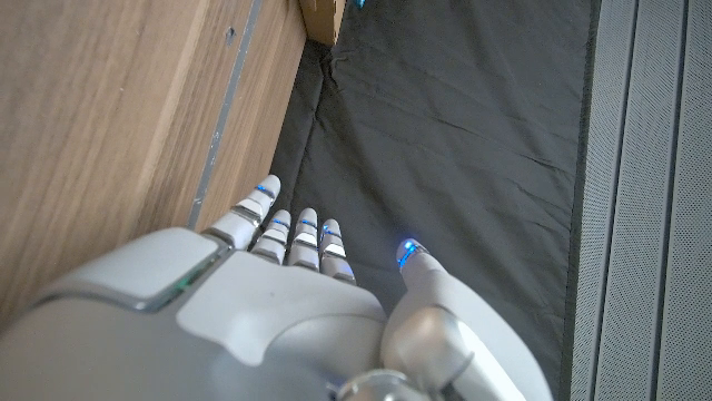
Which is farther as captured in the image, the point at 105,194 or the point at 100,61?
the point at 105,194

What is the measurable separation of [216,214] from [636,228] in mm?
1733

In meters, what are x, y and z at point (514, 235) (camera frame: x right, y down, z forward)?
(0.432, 0.071, 0.652)

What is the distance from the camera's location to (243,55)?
0.26 meters

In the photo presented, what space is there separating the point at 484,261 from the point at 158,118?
2.234 ft

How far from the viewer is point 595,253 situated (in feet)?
4.22

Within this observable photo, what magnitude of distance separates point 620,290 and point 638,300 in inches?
2.72

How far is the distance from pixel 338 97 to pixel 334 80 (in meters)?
0.04

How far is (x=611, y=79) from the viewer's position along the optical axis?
4.633 ft

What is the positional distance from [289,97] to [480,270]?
0.60 meters

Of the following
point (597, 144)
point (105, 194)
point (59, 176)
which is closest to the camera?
point (59, 176)

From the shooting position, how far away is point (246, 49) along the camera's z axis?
0.27 meters

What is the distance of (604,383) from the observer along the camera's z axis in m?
1.14

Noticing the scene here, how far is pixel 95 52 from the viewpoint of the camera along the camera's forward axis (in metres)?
0.11

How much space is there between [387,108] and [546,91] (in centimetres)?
50.6

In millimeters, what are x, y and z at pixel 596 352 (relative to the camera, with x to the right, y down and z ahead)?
(1185, 650, 1190)

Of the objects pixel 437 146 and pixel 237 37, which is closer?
pixel 237 37

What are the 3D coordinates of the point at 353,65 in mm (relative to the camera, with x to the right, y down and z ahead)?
(5, -323, 609)

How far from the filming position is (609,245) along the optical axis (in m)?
1.24

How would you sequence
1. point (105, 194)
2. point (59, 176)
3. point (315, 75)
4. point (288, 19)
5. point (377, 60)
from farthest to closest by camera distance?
point (377, 60) → point (315, 75) → point (288, 19) → point (105, 194) → point (59, 176)

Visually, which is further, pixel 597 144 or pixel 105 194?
pixel 597 144

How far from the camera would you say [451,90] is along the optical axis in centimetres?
66.0

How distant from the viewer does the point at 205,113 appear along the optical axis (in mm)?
218
